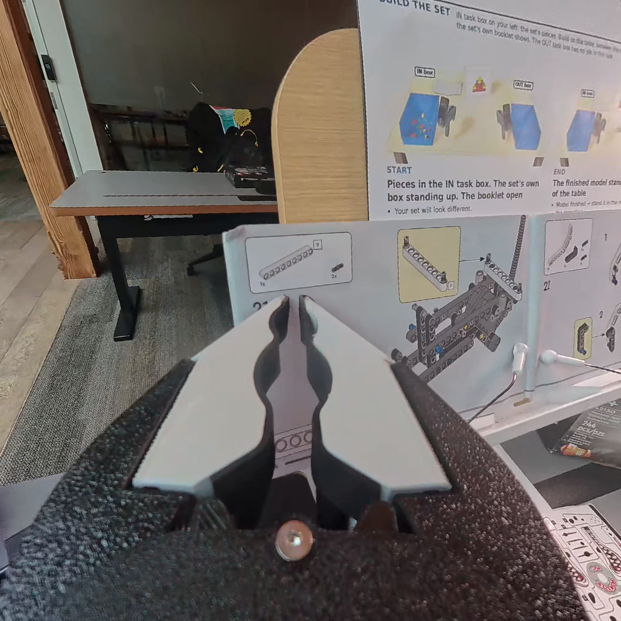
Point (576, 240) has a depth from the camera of 0.237 m.
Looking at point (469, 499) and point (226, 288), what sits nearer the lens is point (469, 499).
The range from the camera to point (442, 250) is 0.192 m.
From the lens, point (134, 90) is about 2.799 m away.
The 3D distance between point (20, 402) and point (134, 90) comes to 2.750 m.
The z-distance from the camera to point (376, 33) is 0.171 m.
